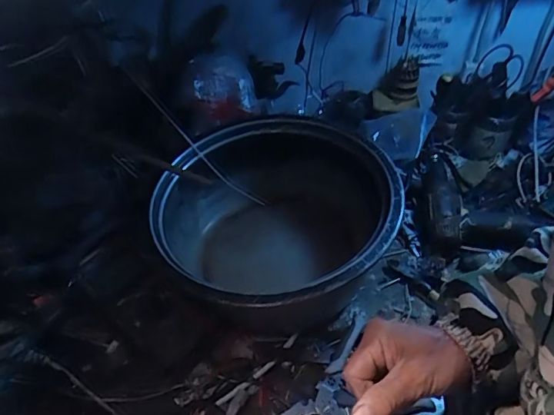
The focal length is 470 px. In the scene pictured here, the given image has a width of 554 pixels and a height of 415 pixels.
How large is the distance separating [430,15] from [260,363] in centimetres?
71.0

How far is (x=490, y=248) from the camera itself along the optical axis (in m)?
0.751

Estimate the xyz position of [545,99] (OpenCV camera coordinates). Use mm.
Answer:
(519, -209, 907)

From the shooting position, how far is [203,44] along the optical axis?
1004 millimetres

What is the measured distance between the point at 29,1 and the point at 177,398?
548 millimetres

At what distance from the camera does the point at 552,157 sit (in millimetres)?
947

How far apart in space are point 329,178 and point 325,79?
0.280m

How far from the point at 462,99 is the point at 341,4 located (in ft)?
1.003

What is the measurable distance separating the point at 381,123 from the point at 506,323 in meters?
0.547

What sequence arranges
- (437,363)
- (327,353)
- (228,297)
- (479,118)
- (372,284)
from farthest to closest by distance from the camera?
1. (479,118)
2. (372,284)
3. (327,353)
4. (228,297)
5. (437,363)

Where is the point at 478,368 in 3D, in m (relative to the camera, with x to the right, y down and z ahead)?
(0.162, 0.130, 0.379)

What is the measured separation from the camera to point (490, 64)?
908 mm

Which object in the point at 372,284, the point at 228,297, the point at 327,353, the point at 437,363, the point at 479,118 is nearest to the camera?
the point at 437,363

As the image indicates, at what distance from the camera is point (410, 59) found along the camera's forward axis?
3.163ft

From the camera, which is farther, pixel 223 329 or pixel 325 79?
pixel 325 79

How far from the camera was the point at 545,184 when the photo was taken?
894 millimetres

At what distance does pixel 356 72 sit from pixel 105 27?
0.498 metres

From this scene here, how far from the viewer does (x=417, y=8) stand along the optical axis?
0.888 m

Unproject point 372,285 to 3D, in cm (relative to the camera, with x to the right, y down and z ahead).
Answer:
(15.0, 12.2, 73.7)

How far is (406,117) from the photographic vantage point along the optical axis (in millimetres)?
860

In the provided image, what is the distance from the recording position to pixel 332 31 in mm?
876

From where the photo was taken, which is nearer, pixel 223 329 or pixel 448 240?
pixel 223 329

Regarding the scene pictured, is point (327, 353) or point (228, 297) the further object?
point (327, 353)
